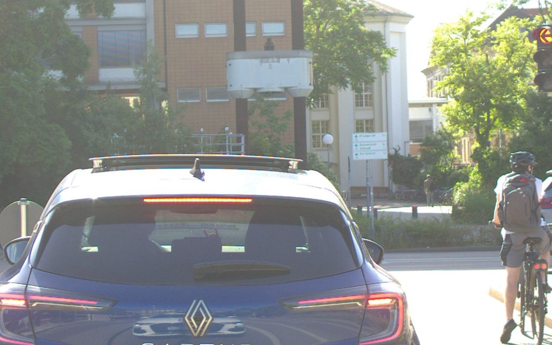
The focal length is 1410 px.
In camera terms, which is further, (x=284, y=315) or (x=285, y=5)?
(x=285, y=5)

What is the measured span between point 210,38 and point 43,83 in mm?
26987

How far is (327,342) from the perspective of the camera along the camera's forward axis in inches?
192

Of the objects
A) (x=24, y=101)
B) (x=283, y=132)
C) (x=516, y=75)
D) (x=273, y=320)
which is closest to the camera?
(x=273, y=320)

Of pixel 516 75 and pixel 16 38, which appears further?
pixel 516 75

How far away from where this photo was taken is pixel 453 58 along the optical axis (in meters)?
79.2

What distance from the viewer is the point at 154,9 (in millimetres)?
79719

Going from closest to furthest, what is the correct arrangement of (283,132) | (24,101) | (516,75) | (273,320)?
(273,320) < (24,101) < (283,132) < (516,75)

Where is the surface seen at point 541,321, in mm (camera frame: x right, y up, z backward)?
(2407, -1341, -12801)

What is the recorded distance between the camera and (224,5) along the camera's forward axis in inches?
3132

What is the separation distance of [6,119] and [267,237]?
48.5 m

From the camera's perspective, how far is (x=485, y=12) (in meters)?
72.3

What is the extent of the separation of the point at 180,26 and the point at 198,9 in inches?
54.4

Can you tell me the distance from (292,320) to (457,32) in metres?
75.2

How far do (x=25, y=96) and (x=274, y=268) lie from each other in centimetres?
4844

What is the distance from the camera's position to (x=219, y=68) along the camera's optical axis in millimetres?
79528

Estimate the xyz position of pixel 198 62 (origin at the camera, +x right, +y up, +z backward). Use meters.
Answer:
(-4.38, 6.17, -79.52)

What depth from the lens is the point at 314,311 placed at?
4893mm

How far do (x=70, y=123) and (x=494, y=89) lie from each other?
2907 cm

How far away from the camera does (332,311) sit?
4.94 metres

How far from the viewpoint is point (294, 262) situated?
16.3 feet

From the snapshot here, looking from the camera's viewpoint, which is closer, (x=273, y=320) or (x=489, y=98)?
(x=273, y=320)

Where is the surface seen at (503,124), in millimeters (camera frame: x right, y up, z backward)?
(12673, 2630, -79045)
